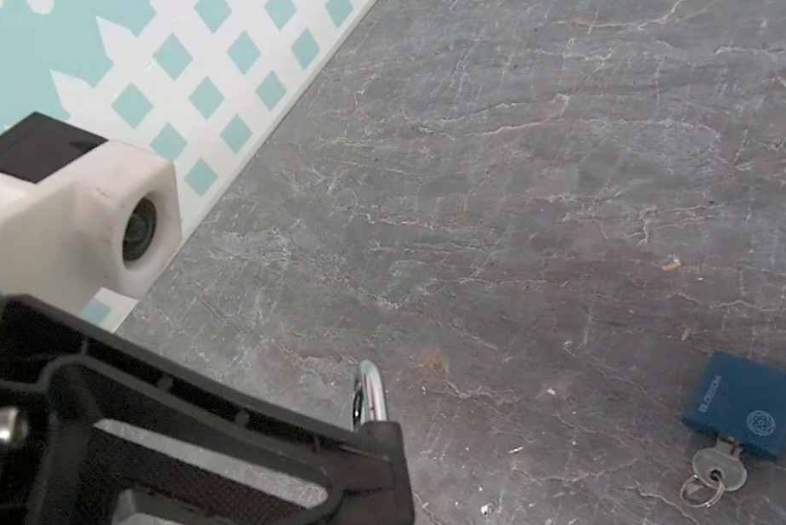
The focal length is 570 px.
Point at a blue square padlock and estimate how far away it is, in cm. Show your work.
Location: (749, 396)
Edge pixels: (730, 439), (764, 365)
Apparent size = √((764 − 730)² + (439 − 365)²) = 81 px
Physical size ≈ 3.5 cm
Depth = focal length × physical size / apparent size = 570 × 3.5 / 81 = 24.6 cm
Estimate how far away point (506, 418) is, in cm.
31.5
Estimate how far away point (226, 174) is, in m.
0.642
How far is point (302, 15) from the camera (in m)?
0.623
